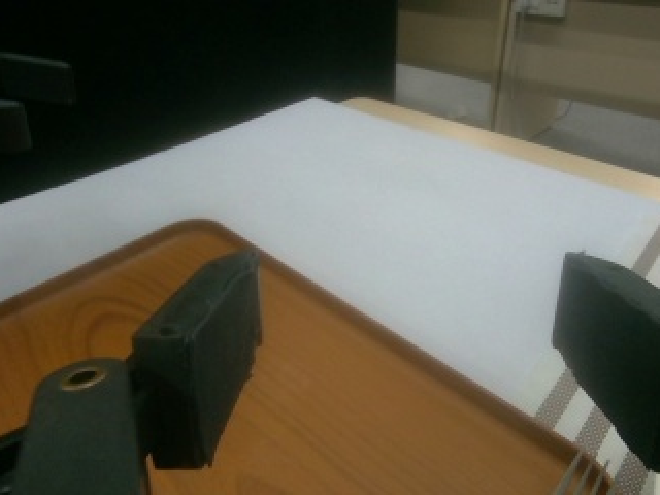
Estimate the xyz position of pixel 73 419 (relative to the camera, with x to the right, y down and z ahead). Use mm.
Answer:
(-31, 21, 57)

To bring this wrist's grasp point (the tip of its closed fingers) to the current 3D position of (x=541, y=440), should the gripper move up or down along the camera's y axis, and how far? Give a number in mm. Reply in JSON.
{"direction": "down", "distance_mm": 89}

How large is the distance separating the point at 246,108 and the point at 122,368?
36.01 inches

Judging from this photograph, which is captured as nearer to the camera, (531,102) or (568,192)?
(568,192)

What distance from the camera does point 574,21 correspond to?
131.2cm

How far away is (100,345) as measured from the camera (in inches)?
11.98

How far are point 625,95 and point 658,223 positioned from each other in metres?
1.174

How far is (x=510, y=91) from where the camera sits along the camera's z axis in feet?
5.248

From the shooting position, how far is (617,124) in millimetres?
2082

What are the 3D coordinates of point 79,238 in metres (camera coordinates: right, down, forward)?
(-0.219, -0.008, 0.410)

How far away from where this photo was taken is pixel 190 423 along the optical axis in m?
0.069

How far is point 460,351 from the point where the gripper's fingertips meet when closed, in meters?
0.189

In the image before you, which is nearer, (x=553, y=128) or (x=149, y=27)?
(x=149, y=27)

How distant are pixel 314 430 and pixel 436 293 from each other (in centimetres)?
13.4

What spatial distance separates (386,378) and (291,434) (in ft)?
0.205

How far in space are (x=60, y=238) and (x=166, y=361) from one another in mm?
406

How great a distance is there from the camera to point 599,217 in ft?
1.240

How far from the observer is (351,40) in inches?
44.72

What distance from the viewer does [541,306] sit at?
0.992ft

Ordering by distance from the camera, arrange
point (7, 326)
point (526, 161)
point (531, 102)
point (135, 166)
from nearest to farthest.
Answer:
point (7, 326), point (526, 161), point (135, 166), point (531, 102)

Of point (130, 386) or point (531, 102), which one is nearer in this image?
point (130, 386)

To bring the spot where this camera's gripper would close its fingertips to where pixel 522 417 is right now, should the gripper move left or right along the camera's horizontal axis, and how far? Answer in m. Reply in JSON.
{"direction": "right", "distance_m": 0.082}

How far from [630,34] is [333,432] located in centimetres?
146.3

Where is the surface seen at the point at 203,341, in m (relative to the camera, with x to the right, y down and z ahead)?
(-0.019, 0.014, 0.070)

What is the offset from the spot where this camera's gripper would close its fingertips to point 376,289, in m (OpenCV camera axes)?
(0.017, 0.023, 0.218)

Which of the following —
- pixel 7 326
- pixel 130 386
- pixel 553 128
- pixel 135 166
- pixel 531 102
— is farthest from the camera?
pixel 553 128

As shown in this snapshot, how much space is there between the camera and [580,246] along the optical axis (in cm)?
35.0
